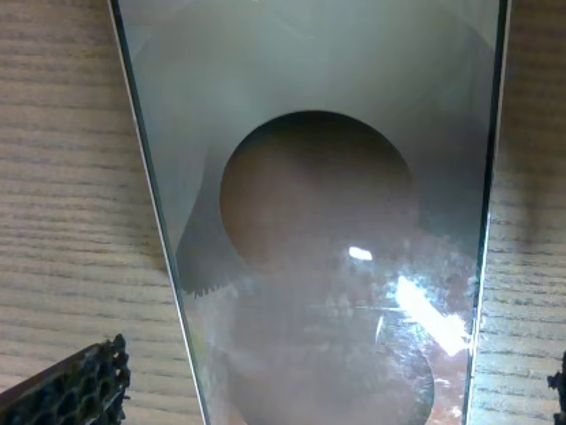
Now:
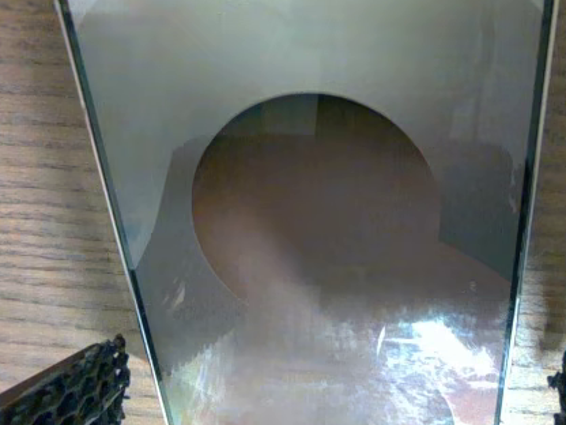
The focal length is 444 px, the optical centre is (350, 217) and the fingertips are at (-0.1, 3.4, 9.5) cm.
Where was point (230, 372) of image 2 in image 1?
[246, 334]
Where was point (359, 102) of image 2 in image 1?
[352, 117]
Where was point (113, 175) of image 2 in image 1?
[156, 174]
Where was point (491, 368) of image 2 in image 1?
[463, 331]
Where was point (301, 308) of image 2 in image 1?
[307, 283]
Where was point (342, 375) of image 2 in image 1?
[341, 338]
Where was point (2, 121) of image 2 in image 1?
[64, 131]
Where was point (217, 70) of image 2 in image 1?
[239, 91]
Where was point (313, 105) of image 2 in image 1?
[316, 120]
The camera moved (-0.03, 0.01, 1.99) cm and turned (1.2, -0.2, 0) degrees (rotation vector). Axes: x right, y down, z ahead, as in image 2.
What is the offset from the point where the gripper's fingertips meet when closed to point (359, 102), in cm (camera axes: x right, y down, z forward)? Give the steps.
Match in image 1: (352, 117)
Lens distortion: small
With the camera's turn undone = (352, 117) rotated by (-1.2, 0.2, 0) degrees = (354, 127)
Shift in y = 127 - 102 = 25 px
Pixels from centre = 127 - 217 = -90 px
Depth = (focal length × move down - pixels from centre × move ahead) / shift = (444 × 0.01 - (-90) × 1.99) / 25 = (4.44 - (-179.1)) / 25 = 183.54 / 25 = 7.3 cm
Right of the camera = (x - centre x) × depth / focal length = (359 - 350) × 7.3 / 444 = 0.1 cm
Down from the camera = (y - centre y) × depth / focal length = (102 - 217) × 7.3 / 444 = -1.9 cm
Offset = (right, down, depth) - fingertips = (0.1, -1.9, 7.3) - (-0.1, 3.4, 9.5) = (0.2, -5.3, -2.2) cm
If I closed now, would that point be between the fingertips? no
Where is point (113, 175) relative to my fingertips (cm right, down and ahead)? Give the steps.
Match in image 1: (156, 174)
Lens distortion: small
With the camera's turn undone = (156, 174) rotated by (-1.2, 0.2, 0) degrees = (158, 183)
Shift in x = 158 - 113 = 45 px
Pixels from centre = 158 - 350 = -192 px
Depth = (focal length × move right - pixels from centre × move ahead) / shift = (444 × (-0.03) - (-192) × 1.99) / 45 = (-13.32 - (-382.08)) / 45 = 368.76 / 45 = 8.2 cm
Right of the camera = (x - centre x) × depth / focal length = (113 - 350) × 8.2 / 444 = -4.4 cm
Down from the camera = (y - centre y) × depth / focal length = (175 - 217) × 8.2 / 444 = -0.8 cm
Offset = (right, down, depth) - fingertips = (-4.4, -0.8, 8.2) - (-0.1, 3.4, 9.5) = (-4.3, -4.2, -1.3) cm
If I closed now, would that point be between the fingertips? no
